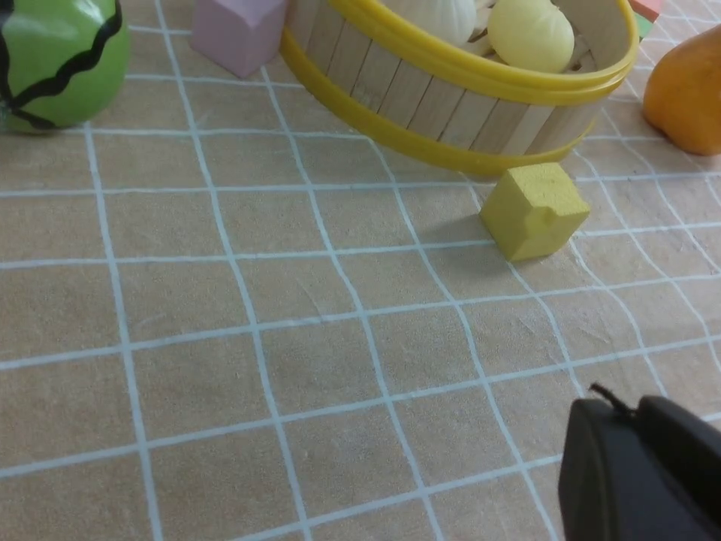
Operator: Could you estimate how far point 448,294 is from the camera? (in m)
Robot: 0.320 meters
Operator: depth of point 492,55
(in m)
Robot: 0.412 meters
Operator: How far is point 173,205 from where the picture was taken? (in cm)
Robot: 29.9 centimeters
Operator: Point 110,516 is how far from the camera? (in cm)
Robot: 21.6 centimeters
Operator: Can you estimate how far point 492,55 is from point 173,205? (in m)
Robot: 0.222 meters
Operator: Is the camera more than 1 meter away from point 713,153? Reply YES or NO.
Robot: NO
